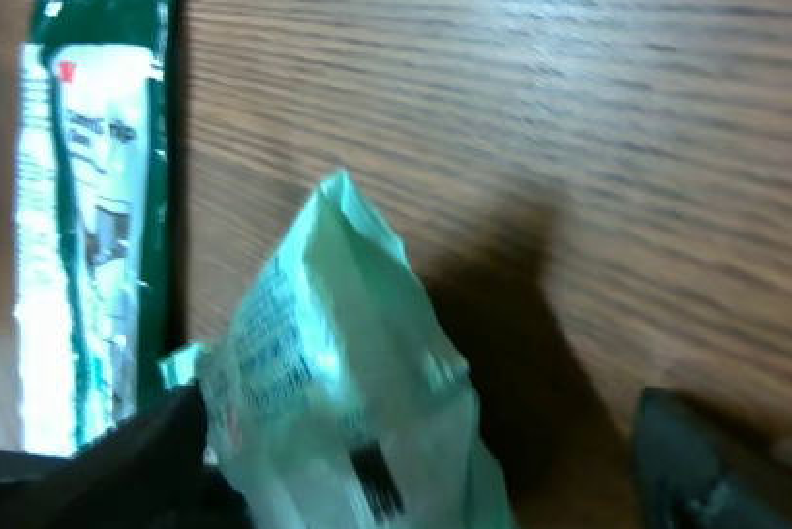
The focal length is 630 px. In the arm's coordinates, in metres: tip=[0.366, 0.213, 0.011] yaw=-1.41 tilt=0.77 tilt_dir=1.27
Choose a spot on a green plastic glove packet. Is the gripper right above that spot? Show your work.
Green plastic glove packet: at (339, 392)
Going straight down, the gripper lands at: (420, 417)
Offset right in the image ≈ -0.009 m
Offset up in the image ≈ 0.003 m
Image right, in the arm's axes = (cos(yaw), sin(yaw)) = (cos(-1.41), sin(-1.41)) = (0.160, -0.987)
Image up, in the arm's axes = (-sin(yaw), cos(yaw)) = (0.987, 0.160)
Move = offset right × image right + offset up × image up = -0.009 × (0.160, -0.987) + 0.003 × (0.987, 0.160) = (0.002, 0.009) m
New position = tip + move = (0.366, 0.213) + (0.002, 0.009) = (0.368, 0.222) m
Length of the move = √(0.002² + 0.009²) = 0.009 m
Lined up (within 0.02 m)? 0.009 < 0.02, so yes
